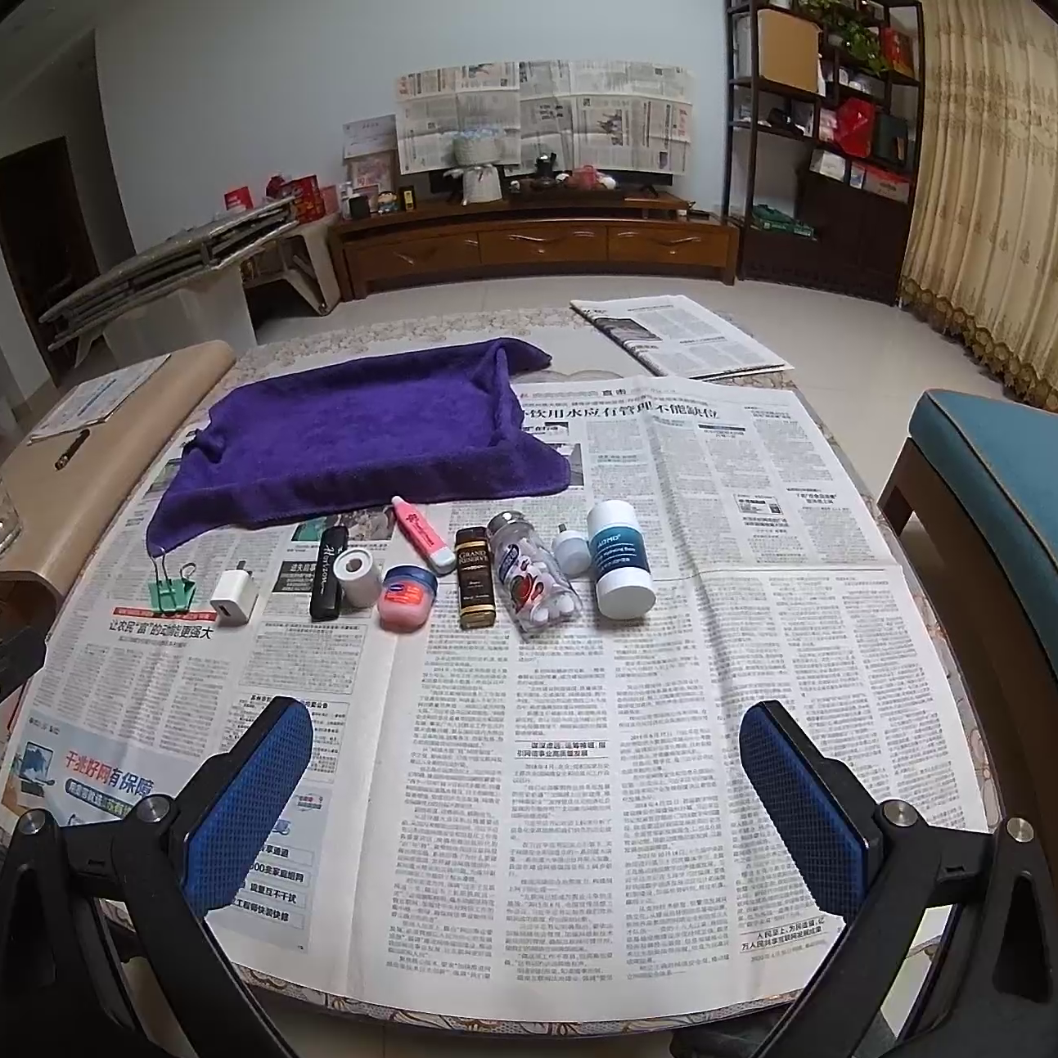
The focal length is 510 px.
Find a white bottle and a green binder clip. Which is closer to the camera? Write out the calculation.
White bottle: pixel (621, 559), depth ≈ 30.2 cm
Green binder clip: pixel (171, 592), depth ≈ 34.8 cm
Comparison: 30.2 < 34.8
Closer to the camera: white bottle
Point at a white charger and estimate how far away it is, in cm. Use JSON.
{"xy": [235, 598], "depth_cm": 31.4}
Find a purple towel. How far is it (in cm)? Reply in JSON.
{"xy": [362, 438], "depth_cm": 46.2}
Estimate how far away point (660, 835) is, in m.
0.222
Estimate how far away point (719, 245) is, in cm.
182.7
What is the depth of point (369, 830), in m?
0.231
